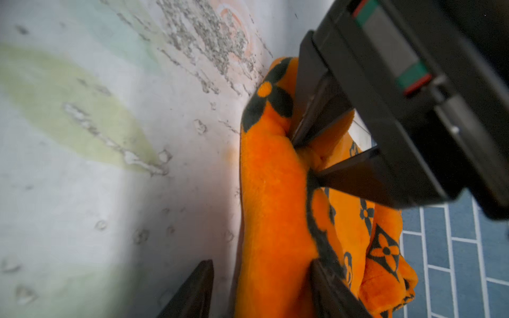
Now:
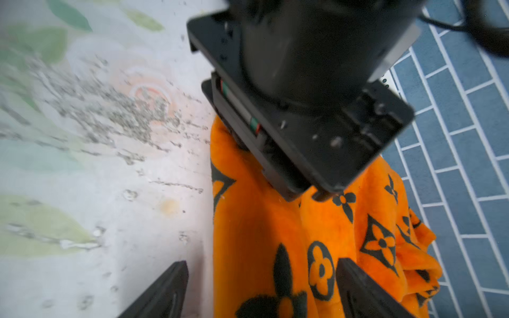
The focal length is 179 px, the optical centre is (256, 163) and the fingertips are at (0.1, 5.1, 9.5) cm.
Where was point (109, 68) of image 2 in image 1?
out of view
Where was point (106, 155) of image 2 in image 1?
[185, 69]
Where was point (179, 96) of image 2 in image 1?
[257, 39]
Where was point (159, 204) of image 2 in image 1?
[223, 149]
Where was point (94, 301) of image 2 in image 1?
[149, 238]
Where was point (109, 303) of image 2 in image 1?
[163, 244]
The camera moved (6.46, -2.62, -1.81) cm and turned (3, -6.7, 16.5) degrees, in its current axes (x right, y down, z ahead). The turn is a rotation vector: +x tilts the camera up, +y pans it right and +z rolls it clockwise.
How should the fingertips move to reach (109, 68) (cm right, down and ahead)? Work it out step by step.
In image 1: out of view, so can't triangulate
Estimated depth ≈ 13.9 cm
Right of the camera ≈ -11.4 cm
Down from the camera ≈ -6.9 cm
From the fingertips = (right, down, depth) − fingertips = (-11.4, -6.9, 13.9) − (0.1, 5.1, 9.5) = (-11.5, -12.0, 4.4) cm
If I closed now, would that point be between the fingertips? no
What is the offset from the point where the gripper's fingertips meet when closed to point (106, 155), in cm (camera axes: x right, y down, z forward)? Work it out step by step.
In image 1: (185, 69)
Lens distortion: small
With the camera's turn undone = (185, 69) rotated by (-3, 6.7, -16.5) degrees = (189, 104)
Disparity in x = 189 − 106 = 83 px
Pixels from centre = 189 − 256 = -67 px
Depth = (focal length × move right − pixels from centre × move ahead) / disparity = (179 × 6.46 − (-67) × (-1.81)) / 83 = (1156.34 − 121.27) / 83 = 1035.07 / 83 = 12.5 cm
Right of the camera = (x − centre x) × depth / focal length = (106 − 256) × 12.5 / 179 = -10.5 cm
Down from the camera = (y − centre y) × depth / focal length = (155 − 163) × 12.5 / 179 = -0.6 cm
From the fingertips = (right, down, depth) − fingertips = (-10.5, -0.6, 12.5) − (0.1, 5.1, 9.5) = (-10.6, -5.7, 3.0) cm
If I closed now, would that point be between the fingertips? no
